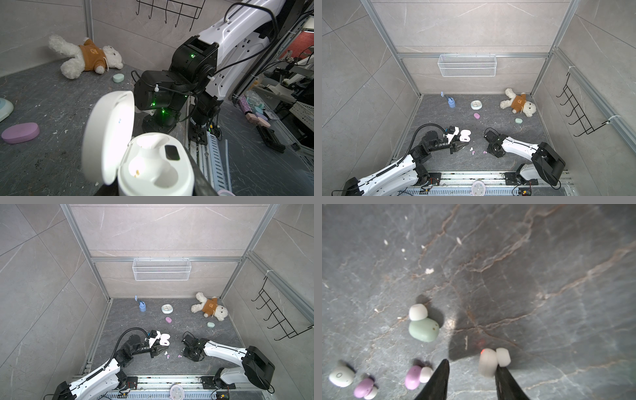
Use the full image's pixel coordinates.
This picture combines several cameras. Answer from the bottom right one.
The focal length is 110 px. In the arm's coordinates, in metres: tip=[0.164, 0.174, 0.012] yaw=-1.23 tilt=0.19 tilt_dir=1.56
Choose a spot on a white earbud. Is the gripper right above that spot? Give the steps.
White earbud: pixel (487, 363)
Where the gripper would land: (472, 360)
Gap right in the image ≈ 0.013 m
Gap up in the image ≈ 0.008 m, ignoring height (the point only appears below the landing spot because of the viewpoint)
Image right, in the arm's axes = (cos(yaw), sin(yaw)) = (cos(-1.23), sin(-1.23)) = (0.334, -0.942)
Image up, in the arm's axes = (-sin(yaw), cos(yaw)) = (0.942, 0.334)
Move = gap right × image right + gap up × image up = 0.013 × (0.334, -0.942) + 0.008 × (0.942, 0.334) = (0.012, -0.010) m
Target = tip + move = (0.164, 0.174) + (0.012, -0.010) = (0.176, 0.164) m
Distance to move = √(0.012² + (-0.010)²) = 0.016 m
Lined up (within 0.02 m)? 0.016 < 0.02, so yes
